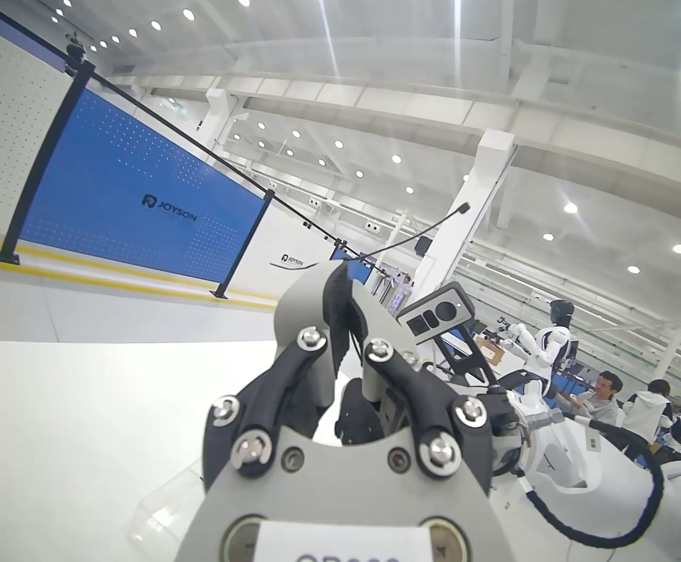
Query: Say whether the spot at (601,219) sits closer to the lens than the spot at (194,414) does.
Result: No.
Query: How much further away from here is the spot at (426,164) than the spot at (332,18)? Roughly is fine. Reply in plain English.
Result: It's 1.4 m farther away.
Query: Given the spot at (526,35) and the spot at (174,265), return the one farther from the camera. Reply in plain English.
Result: I think the spot at (526,35).
Query: Depth reading at the spot at (483,108)? Roughly is fine. Reply in plain English.
Result: I'd say 3.6 m.
Query: distance from the spot at (194,414) to the spot at (174,265)? Roughly is fine. Reply in plain English.
Result: My estimate is 2.2 m.
Query: Estimate how far the spot at (526,35) lies from the spot at (483,108) in the physical scene. Roughly is fine. Reply in plain English.
Result: About 1.0 m.
